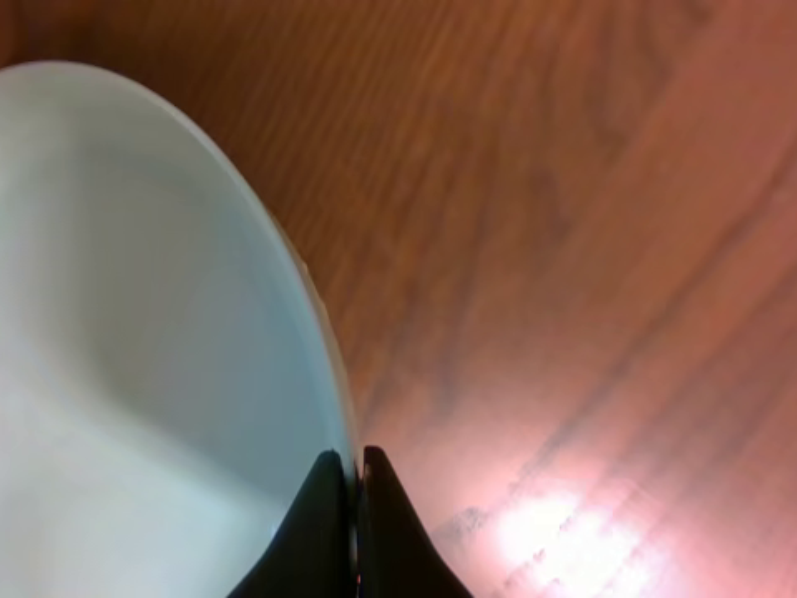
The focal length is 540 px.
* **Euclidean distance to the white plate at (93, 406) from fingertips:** 0.070 meters
